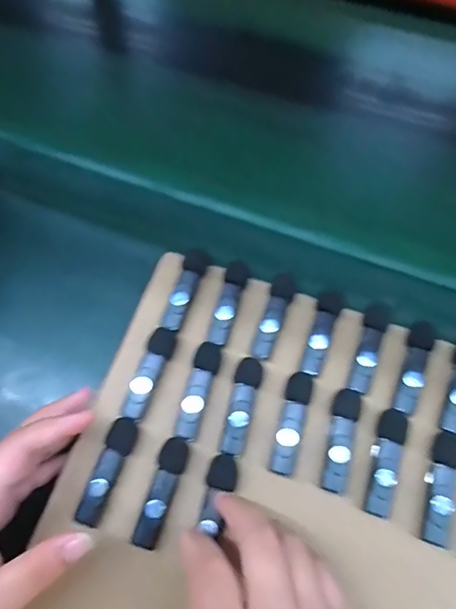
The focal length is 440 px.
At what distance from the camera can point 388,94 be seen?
0.70m

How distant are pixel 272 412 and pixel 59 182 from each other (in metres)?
0.27

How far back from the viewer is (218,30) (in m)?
0.69

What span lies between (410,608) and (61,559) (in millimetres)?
195

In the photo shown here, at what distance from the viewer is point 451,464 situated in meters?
0.27

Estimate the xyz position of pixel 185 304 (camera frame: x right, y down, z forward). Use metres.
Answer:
(-0.030, 0.000, 0.314)

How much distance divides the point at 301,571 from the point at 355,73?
2.298ft

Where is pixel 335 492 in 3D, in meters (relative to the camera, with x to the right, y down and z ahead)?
(0.065, 0.114, 0.270)

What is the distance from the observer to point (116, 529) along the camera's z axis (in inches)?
10.87

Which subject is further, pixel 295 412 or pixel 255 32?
pixel 255 32

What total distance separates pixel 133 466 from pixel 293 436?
0.11m

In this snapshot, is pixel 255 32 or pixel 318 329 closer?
pixel 318 329

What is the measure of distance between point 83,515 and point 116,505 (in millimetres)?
21

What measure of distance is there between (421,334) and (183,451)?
0.577 ft

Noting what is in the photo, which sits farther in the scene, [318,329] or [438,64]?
[438,64]

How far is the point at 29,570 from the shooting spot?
22.0cm

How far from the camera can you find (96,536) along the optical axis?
10.64 inches

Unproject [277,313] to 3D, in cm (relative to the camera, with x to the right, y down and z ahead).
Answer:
(3.5, 0.7, 31.2)

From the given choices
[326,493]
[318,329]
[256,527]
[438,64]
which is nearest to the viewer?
[256,527]

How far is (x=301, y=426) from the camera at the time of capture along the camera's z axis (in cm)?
28.3

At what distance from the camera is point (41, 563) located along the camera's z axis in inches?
8.76

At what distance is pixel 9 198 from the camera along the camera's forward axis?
1.318ft

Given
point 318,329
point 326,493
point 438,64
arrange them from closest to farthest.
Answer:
1. point 326,493
2. point 318,329
3. point 438,64
